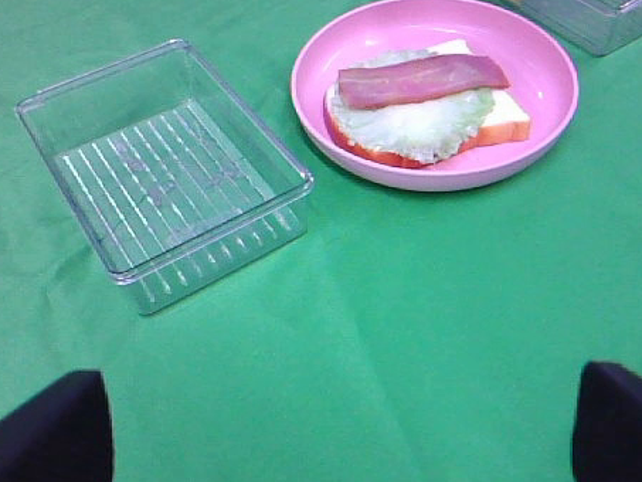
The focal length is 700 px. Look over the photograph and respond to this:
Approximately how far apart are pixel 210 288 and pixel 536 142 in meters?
0.25

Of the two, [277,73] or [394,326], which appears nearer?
[394,326]

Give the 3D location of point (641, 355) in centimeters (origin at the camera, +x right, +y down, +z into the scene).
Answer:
(18.2, 6.5, 39.6)

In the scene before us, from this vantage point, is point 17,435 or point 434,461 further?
point 434,461

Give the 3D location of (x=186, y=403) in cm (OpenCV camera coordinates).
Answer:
(-7.5, 9.0, 39.3)

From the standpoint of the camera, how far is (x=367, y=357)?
1.327 ft

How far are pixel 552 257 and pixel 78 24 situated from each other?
46.4cm

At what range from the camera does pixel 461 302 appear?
0.42 meters

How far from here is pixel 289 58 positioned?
592mm

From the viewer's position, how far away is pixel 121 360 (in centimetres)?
41.3

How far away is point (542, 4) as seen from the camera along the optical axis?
0.59 m

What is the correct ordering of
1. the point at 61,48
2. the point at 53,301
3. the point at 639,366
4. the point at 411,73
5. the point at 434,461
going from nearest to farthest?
the point at 434,461
the point at 639,366
the point at 53,301
the point at 411,73
the point at 61,48

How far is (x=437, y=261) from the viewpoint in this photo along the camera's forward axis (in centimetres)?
44.6

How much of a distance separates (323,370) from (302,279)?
66 mm

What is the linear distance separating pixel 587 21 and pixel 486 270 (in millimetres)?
257

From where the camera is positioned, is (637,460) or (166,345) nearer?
(637,460)

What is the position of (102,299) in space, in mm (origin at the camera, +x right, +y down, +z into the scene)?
(-136, 37, 442)

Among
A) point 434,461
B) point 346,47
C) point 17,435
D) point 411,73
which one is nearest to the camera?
point 17,435

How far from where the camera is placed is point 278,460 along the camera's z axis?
1.212 ft

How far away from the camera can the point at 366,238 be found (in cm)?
46.1

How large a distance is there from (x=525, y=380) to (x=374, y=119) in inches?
8.25

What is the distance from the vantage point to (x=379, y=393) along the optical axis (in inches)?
15.35

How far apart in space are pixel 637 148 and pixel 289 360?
29.7 centimetres
